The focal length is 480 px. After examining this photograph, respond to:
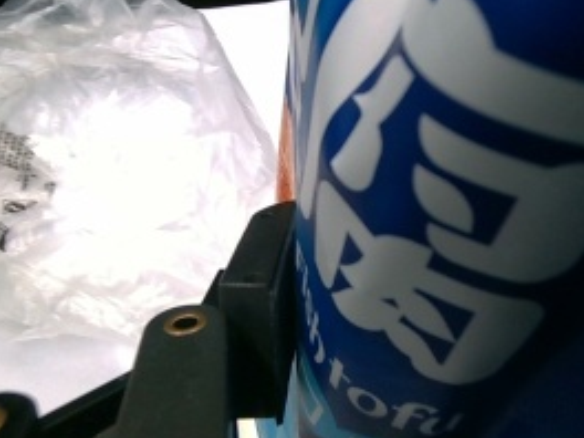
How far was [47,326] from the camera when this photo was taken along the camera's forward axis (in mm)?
299

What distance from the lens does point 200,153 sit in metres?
0.42

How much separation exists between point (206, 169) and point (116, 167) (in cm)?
7.3

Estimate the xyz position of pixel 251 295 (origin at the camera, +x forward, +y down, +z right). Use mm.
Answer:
(78, 12, -6)

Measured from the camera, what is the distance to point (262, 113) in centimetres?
48.5

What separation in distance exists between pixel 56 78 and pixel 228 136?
0.21 m

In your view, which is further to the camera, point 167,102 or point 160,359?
point 167,102

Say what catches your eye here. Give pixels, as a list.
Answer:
- pouch (545,204)

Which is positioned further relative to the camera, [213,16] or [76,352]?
[213,16]

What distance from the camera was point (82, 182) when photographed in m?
0.40

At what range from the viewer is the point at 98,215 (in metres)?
0.38

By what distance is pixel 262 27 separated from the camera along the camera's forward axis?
57.9 cm

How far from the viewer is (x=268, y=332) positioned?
7.9cm

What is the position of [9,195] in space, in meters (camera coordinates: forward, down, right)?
(0.385, -0.018, -0.209)

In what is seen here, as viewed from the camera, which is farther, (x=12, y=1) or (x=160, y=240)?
(x=12, y=1)

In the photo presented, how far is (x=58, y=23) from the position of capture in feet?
1.32

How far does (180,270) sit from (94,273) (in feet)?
0.16

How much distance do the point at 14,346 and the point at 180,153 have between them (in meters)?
0.19
